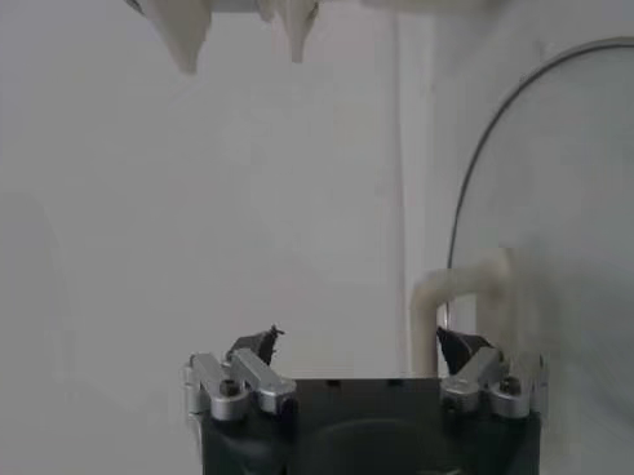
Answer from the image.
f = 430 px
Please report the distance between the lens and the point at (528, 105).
236 millimeters
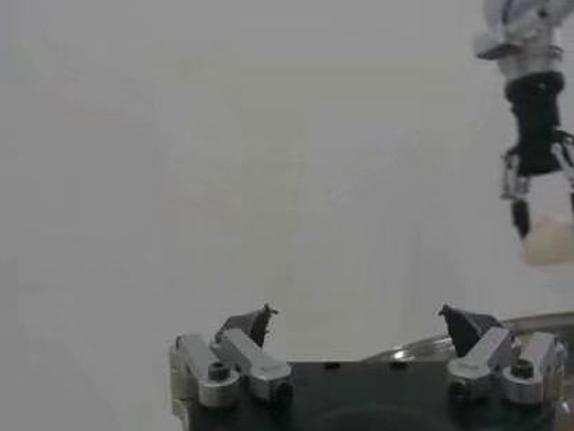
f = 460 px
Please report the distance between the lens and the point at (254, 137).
731 millimeters
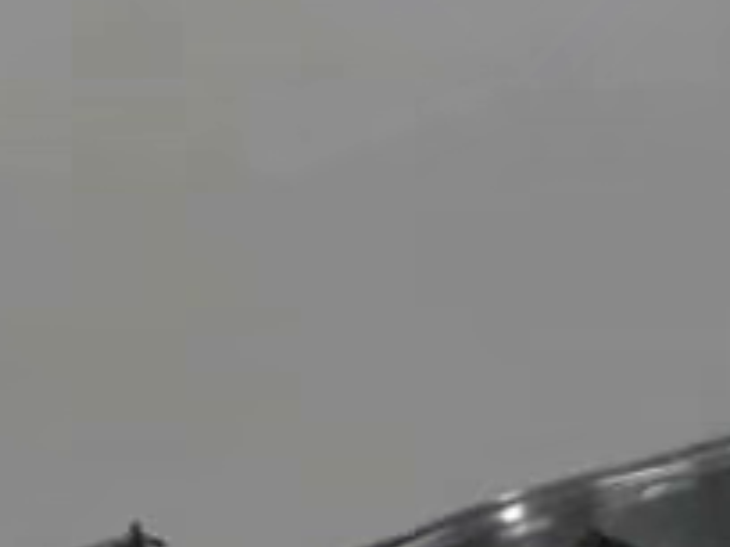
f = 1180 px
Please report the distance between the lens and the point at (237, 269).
715 millimeters
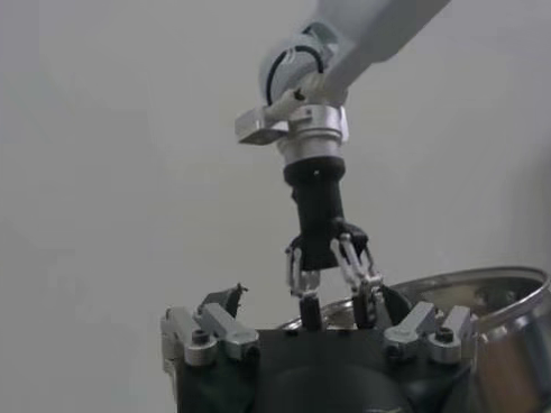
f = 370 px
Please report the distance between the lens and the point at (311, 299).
398 millimeters
